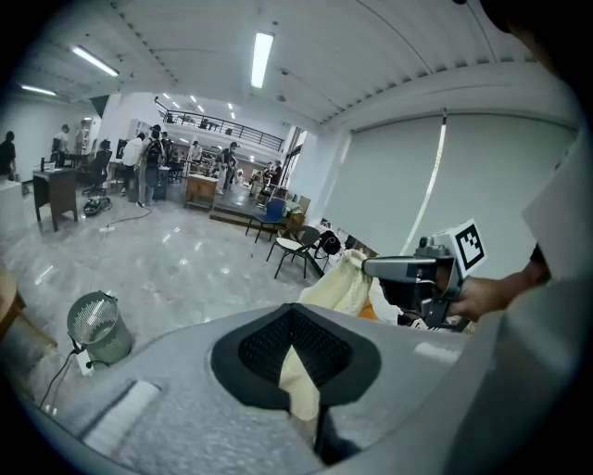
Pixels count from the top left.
The z-distance from the camera to point (x=246, y=118) is 3.6 meters.
The z-distance from the camera to point (x=198, y=207) is 2.9 meters.
The z-distance from the camera to point (x=261, y=161) is 4.3 meters.
The z-distance from the camera to point (x=361, y=179) is 1.9 meters.
The z-distance from the camera to point (x=346, y=139) is 2.3 meters.
